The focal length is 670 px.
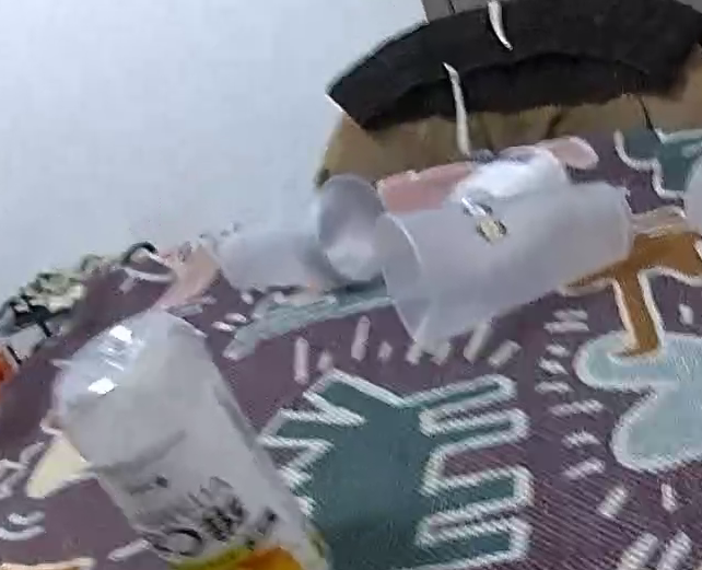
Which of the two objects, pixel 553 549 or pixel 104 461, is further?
pixel 553 549

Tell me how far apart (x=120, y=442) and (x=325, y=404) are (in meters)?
0.196

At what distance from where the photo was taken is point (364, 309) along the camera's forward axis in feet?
1.639

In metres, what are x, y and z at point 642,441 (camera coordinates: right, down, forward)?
(0.131, 0.068, 0.278)

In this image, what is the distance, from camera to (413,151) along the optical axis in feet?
2.729

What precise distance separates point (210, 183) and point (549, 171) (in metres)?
1.689

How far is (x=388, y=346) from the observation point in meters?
0.437

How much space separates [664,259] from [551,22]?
46.0cm

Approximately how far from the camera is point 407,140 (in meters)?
0.836

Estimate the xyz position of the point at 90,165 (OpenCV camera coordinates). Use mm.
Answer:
(-856, -417, 2084)

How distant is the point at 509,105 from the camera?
792 millimetres

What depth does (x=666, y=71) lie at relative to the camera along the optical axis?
2.107 feet

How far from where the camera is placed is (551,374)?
34.8cm

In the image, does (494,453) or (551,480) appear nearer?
(551,480)

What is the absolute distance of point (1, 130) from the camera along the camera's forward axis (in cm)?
206.9

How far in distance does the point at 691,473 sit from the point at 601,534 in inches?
1.96

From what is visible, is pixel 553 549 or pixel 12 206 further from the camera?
pixel 12 206

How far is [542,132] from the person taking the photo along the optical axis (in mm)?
791

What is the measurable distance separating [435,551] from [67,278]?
206.0cm

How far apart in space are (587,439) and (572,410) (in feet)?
0.079

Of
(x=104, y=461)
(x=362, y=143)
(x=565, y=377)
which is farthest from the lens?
(x=362, y=143)

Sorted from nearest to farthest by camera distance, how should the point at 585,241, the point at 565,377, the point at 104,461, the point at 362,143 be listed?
1. the point at 104,461
2. the point at 565,377
3. the point at 585,241
4. the point at 362,143

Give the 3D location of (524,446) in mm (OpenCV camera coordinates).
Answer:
(82, 76, 304)
